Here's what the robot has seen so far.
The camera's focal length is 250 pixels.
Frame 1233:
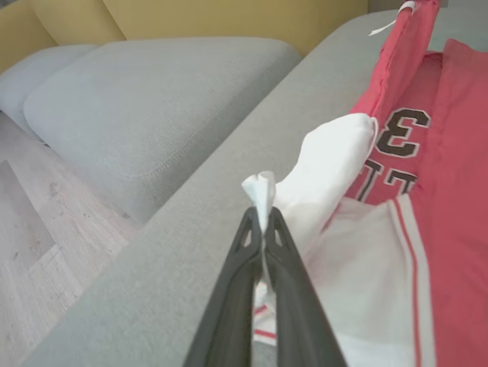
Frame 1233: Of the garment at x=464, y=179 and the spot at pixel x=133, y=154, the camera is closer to the garment at x=464, y=179.
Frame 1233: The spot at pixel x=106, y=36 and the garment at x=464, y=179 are 169.1 centimetres apart.
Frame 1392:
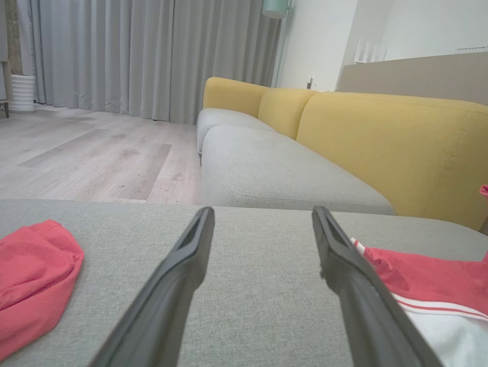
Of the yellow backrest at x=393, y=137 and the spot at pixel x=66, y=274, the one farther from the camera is the yellow backrest at x=393, y=137.
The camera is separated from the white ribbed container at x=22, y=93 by 250.2 centimetres.
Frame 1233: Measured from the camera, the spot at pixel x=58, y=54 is 150.1 centimetres away.
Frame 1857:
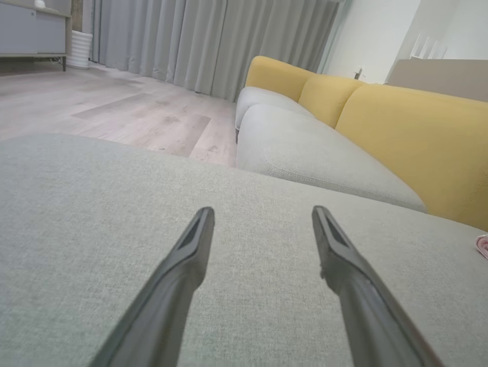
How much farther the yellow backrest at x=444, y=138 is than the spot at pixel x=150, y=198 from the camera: 48.6 centimetres.
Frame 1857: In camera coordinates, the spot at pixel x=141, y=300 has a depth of 6.3 centimetres.
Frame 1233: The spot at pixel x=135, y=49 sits 96.5 centimetres from the camera.
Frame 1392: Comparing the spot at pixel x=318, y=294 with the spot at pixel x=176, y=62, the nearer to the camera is the spot at pixel x=318, y=294.
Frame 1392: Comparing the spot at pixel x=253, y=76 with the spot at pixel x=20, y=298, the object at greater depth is the spot at pixel x=253, y=76.
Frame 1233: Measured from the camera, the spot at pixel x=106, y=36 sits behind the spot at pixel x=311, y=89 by 98.4 centimetres.
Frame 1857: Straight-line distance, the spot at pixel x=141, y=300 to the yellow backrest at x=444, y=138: 101.5 centimetres.
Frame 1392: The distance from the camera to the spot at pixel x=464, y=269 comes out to 30.2 centimetres.
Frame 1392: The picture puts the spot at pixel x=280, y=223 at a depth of 40.5 centimetres.
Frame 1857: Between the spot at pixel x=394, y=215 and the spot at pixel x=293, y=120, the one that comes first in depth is the spot at pixel x=394, y=215.
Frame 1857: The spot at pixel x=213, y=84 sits 352.7 centimetres from the camera.
